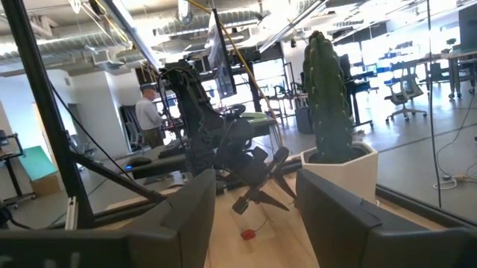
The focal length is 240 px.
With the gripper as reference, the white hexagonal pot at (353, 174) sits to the right.
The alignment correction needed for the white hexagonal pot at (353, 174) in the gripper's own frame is 18.5cm right and 14.7cm down.
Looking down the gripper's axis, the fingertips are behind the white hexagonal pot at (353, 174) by 25.9cm.
